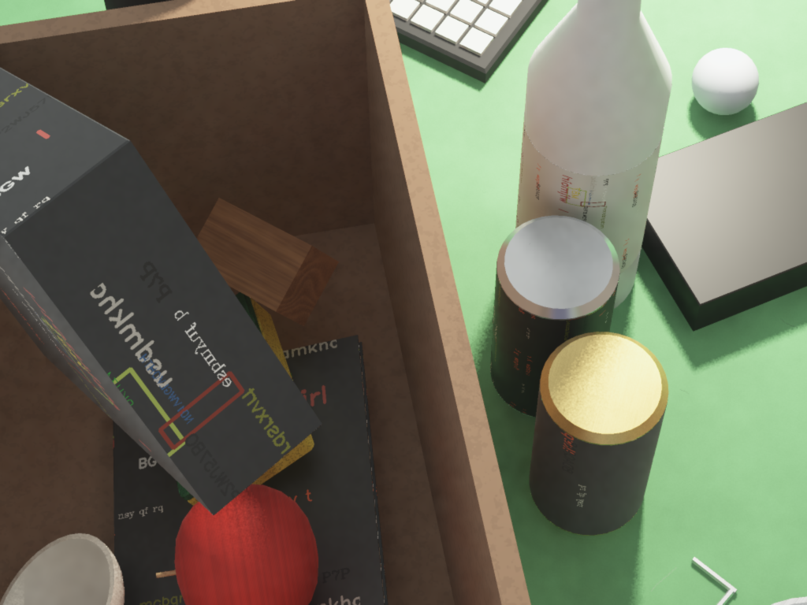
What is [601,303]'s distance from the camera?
0.92 meters

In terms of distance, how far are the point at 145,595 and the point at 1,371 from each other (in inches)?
7.15

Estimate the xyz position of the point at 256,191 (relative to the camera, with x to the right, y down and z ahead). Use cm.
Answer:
(-8.7, -6.6, 104.0)

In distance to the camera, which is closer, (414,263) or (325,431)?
(414,263)

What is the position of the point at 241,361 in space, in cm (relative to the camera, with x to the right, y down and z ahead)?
(-7.0, 2.6, 75.4)

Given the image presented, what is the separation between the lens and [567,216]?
3.167 feet

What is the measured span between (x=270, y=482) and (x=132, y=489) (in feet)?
0.27

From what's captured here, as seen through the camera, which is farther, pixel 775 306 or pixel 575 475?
pixel 775 306

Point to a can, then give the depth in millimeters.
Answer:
(547,299), 922 millimeters

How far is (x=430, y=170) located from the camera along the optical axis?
1.12 meters

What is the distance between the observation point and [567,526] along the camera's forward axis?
97.5 centimetres

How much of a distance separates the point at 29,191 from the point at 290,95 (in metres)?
0.29

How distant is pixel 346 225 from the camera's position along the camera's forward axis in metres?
1.09

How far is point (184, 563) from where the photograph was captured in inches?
34.23

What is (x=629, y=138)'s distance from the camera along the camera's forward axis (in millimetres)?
904

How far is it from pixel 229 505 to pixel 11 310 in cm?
16.7

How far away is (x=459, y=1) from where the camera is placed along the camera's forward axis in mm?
1166

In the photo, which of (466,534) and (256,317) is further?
(256,317)
